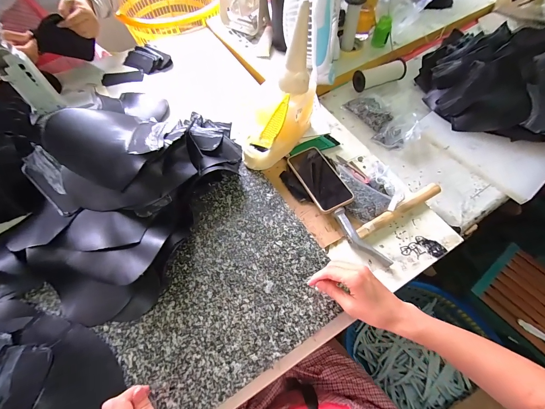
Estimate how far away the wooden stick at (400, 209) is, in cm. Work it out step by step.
Opposite edges: (358, 234), (439, 185)
Actual size ≈ 19.4 cm
Apparent size = √((439 − 358)² + (234 − 185)²) = 95 px
Focal length ≈ 260 px
Depth = focal length × actual size / apparent size = 260 × 19.4 / 95 = 53.1 cm
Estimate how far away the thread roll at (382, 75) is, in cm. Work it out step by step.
Opposite edges: (352, 83), (406, 66)
Actual size ≈ 16.4 cm
Apparent size = √((406 − 352)² + (83 − 66)²) = 57 px
Depth = focal length × actual size / apparent size = 260 × 16.4 / 57 = 74.8 cm
